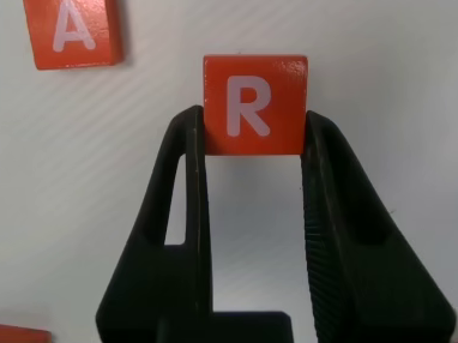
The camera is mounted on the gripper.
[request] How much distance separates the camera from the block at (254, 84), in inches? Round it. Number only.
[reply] 4
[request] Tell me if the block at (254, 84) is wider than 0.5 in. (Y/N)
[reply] Y
